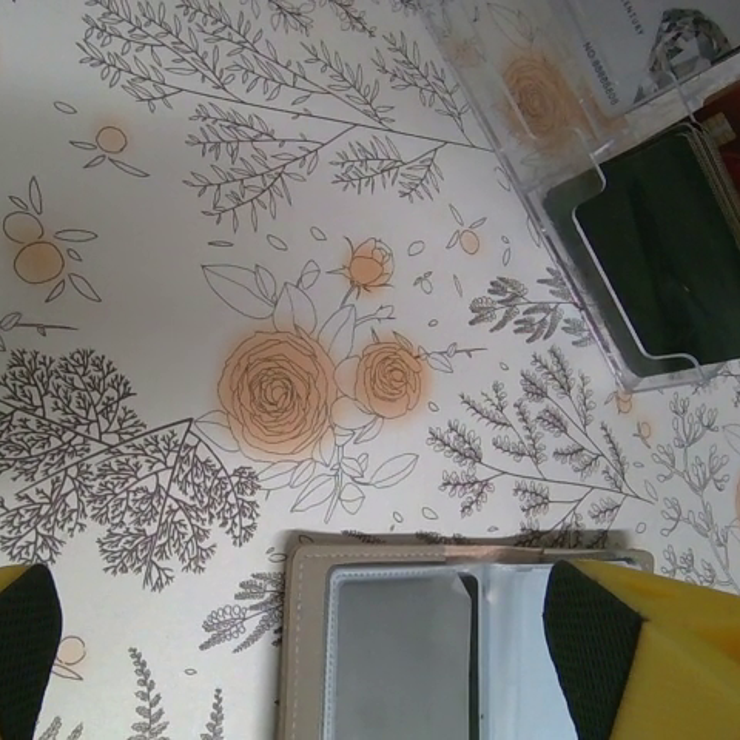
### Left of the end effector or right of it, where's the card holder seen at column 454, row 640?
Right.

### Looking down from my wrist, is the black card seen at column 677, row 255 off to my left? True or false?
False.

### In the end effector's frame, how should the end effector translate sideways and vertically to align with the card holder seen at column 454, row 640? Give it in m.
Right by 0.052 metres, down by 0.092 metres.

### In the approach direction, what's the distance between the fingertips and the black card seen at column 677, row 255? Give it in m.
0.140 metres.

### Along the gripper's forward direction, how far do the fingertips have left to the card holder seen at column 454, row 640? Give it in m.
0.068 metres.

